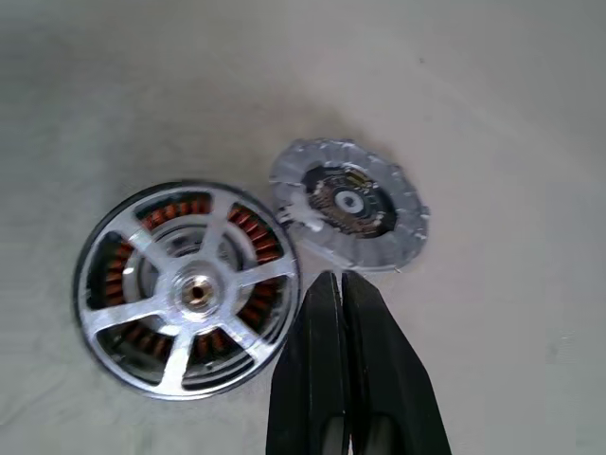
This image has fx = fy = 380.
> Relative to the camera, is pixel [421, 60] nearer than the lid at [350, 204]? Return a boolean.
false
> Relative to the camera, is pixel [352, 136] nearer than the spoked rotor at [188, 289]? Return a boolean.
false
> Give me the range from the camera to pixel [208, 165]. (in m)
about 0.227 m
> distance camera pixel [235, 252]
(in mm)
about 164 mm
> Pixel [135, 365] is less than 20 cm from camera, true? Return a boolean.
true
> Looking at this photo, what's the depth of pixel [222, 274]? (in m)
about 0.152 m
